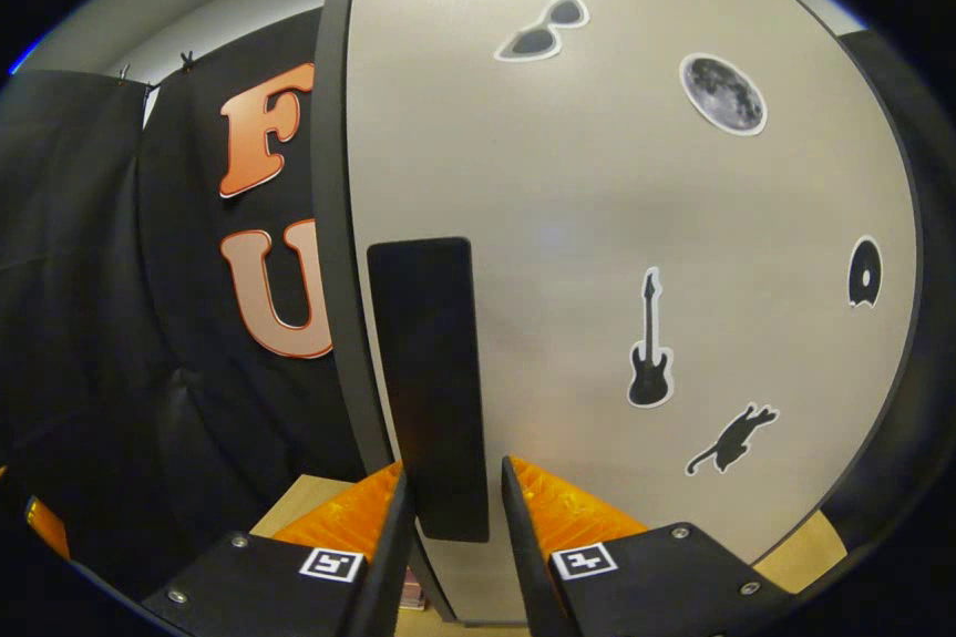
To grasp the dark handle, the gripper must open about 31 millimetres.
